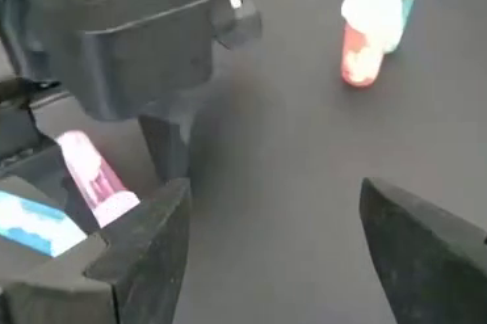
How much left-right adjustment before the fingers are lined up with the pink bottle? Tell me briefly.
Estimate: 7.6 cm to the left.

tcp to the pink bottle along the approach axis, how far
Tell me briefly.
9.8 cm more.

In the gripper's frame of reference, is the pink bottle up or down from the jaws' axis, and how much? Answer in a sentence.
Shift 6.1 cm down to line up.

